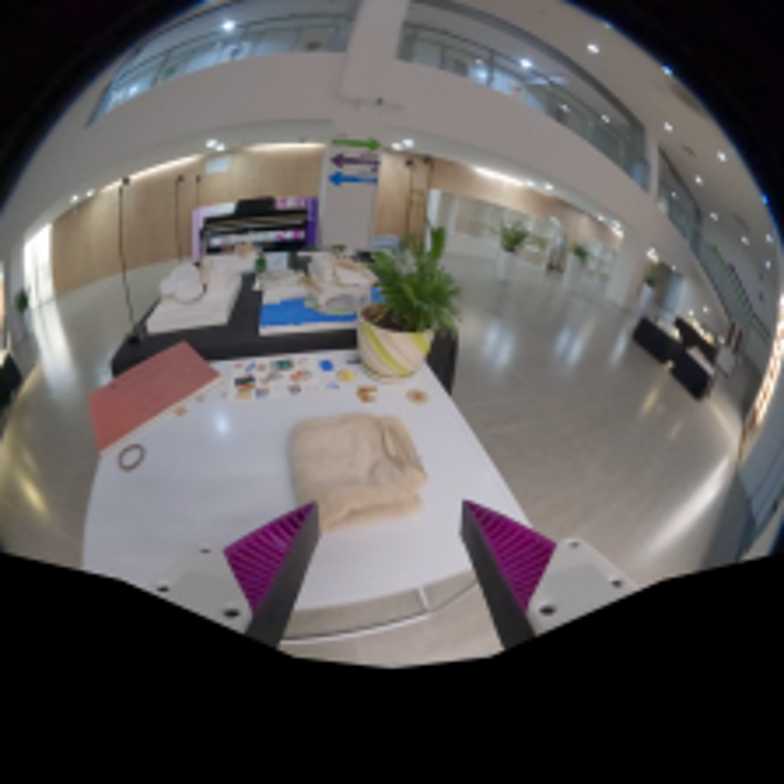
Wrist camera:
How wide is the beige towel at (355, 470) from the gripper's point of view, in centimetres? 20.5
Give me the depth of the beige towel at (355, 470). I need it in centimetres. 47.3
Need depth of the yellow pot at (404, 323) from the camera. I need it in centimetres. 69.5
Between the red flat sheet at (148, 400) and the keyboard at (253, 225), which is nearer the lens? red flat sheet
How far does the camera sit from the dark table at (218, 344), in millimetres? 819
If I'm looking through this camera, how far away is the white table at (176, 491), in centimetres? 40.7
